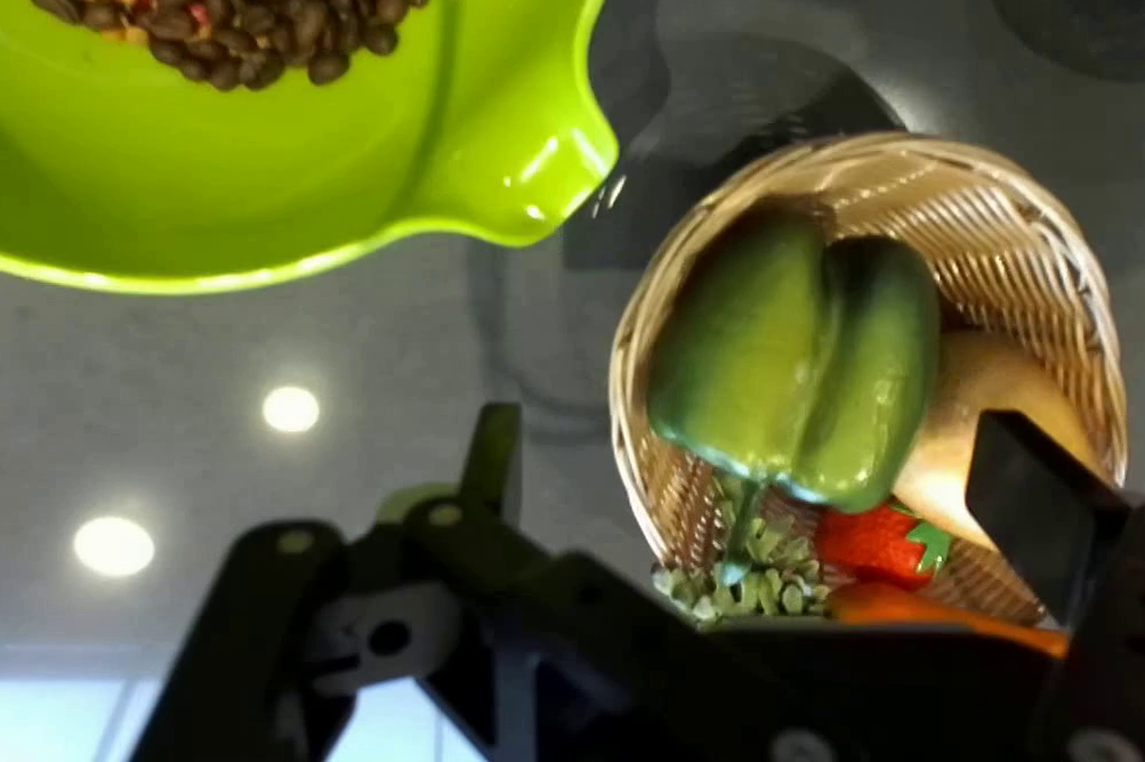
Would the test x > width / 2 evaluate to true for the green bowl at [95, 176]? Format: JSON
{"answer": "no"}

In a y-up frame laid over the photo, is the y component of the offset vector from the green pepper at [795, 358] toward the strawberry at [881, 543] positive or negative? Format: JSON
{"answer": "negative"}

To slide the green bowl at [95, 176] to the horizontal centre of the photo, which way should it move, left or right? Format: JSON
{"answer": "right"}

